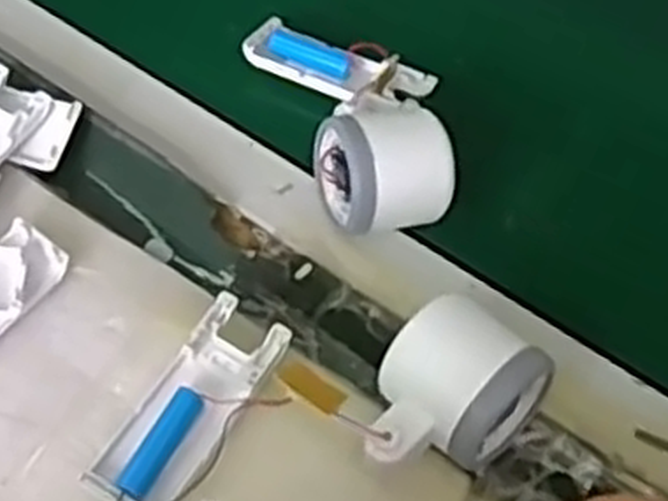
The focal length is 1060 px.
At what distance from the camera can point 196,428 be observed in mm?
463

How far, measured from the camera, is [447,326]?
45.7 cm

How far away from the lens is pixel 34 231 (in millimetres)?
520

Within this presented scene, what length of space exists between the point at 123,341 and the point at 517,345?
0.18m

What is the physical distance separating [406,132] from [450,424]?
0.14m

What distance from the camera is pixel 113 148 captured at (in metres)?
0.56

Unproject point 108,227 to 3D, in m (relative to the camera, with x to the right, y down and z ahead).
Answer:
(-0.117, -0.012, 0.541)

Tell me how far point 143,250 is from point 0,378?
0.298 feet

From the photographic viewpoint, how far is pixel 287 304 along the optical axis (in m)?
0.52

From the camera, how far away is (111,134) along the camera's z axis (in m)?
0.56

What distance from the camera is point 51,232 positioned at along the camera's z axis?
0.53 meters

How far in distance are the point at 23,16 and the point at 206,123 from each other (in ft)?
0.46

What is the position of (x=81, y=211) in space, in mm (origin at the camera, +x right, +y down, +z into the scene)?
(-129, -20, 535)

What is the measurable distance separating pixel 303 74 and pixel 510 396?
0.23 metres

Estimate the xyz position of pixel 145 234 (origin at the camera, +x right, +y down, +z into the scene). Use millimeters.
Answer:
(-96, -9, 535)

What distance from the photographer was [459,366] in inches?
17.71

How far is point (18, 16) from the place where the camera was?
61.4 centimetres

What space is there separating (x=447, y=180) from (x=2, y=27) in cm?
27.7
